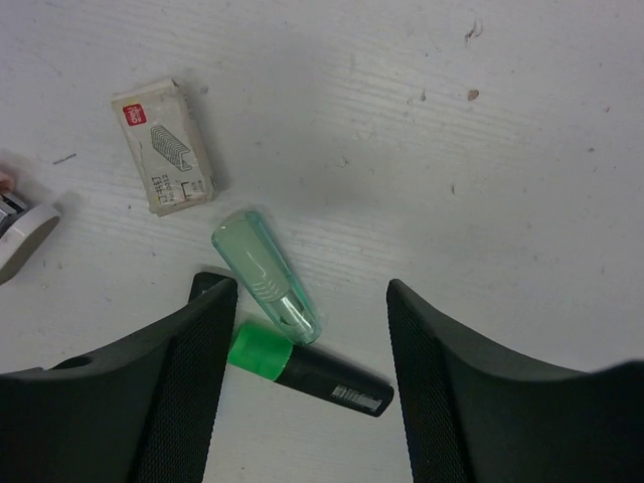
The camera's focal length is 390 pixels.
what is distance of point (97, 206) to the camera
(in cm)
Depth: 20 centimetres.
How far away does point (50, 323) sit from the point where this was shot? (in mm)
Approximately 226 millimetres.
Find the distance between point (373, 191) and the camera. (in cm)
About 20 centimetres from the camera.
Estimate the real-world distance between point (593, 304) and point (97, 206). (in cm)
My estimate is 29 centimetres.
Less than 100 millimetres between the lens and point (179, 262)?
No.
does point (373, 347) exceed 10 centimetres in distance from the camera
Yes.
